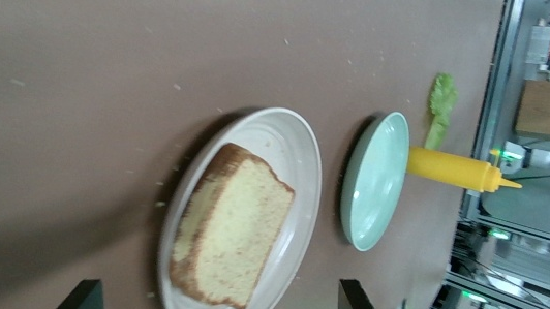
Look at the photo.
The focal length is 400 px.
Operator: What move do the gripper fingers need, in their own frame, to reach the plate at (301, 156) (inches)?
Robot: 2.4 in to the right / 1.0 in up / 8.6 in forward
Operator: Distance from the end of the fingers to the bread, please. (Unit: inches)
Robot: 4.2 in
